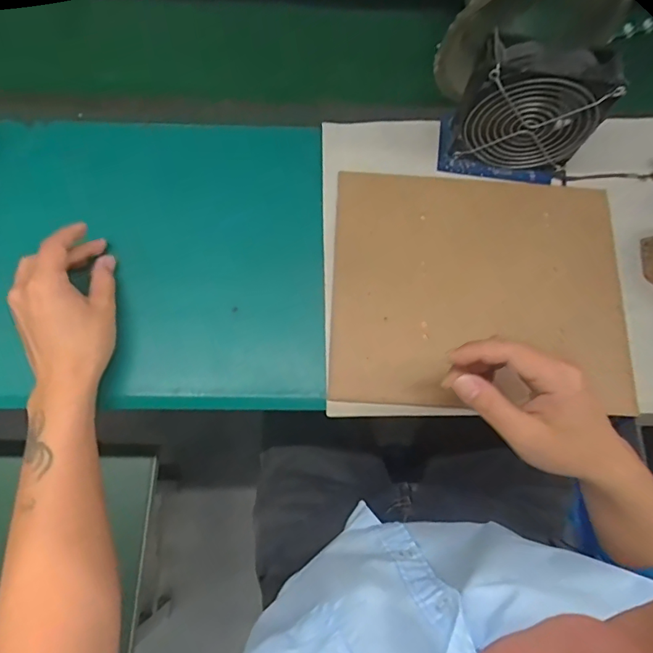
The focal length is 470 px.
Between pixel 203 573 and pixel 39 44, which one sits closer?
pixel 39 44

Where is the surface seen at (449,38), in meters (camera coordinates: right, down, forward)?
(0.111, -0.258, 0.421)

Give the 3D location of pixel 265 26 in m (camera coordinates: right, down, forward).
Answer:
(-0.074, -0.367, 0.575)

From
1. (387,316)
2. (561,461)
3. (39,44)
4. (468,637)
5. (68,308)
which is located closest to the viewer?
(468,637)

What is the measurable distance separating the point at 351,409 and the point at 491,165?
0.291m

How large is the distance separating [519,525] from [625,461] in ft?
0.920

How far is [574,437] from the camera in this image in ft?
1.071

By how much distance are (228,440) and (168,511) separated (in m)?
0.203

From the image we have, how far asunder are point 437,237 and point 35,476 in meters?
0.412

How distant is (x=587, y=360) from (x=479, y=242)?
0.153 metres

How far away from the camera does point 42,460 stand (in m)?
0.352

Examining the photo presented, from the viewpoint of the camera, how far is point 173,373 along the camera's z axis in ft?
1.431

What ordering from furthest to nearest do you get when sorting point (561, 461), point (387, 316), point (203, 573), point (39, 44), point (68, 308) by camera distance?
point (203, 573) > point (39, 44) > point (387, 316) > point (68, 308) > point (561, 461)

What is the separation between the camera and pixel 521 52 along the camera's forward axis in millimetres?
387

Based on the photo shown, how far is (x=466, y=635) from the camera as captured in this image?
259 millimetres

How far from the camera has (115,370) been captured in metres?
0.437

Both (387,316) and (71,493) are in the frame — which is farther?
(387,316)

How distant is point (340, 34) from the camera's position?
0.548 m

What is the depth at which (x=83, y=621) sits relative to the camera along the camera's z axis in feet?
1.085

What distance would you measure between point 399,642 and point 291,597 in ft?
0.585

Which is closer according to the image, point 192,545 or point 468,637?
point 468,637

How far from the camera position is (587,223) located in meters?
0.464

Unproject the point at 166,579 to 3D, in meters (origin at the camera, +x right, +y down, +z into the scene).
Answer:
(-0.355, 0.564, 1.044)
